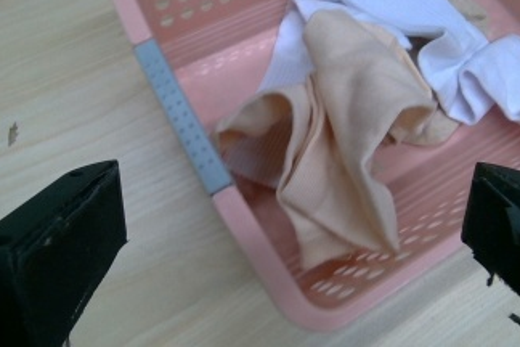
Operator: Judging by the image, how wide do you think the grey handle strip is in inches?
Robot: 0.4 inches
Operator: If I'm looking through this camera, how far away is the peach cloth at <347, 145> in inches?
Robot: 6.4 inches
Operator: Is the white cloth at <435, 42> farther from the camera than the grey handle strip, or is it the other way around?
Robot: The white cloth
